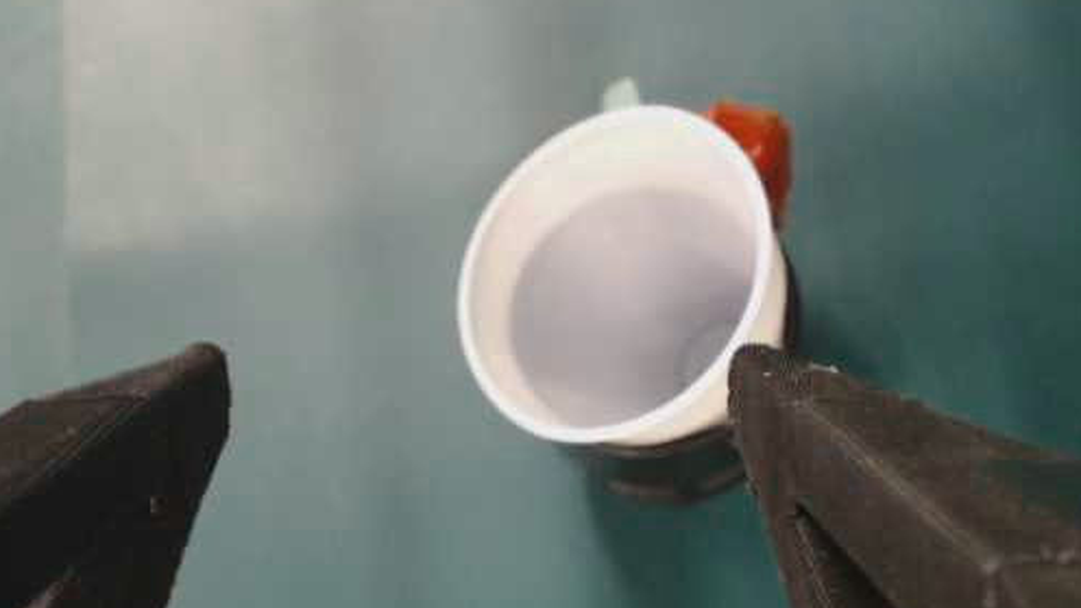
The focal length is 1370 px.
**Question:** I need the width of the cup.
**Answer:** 7.7 cm

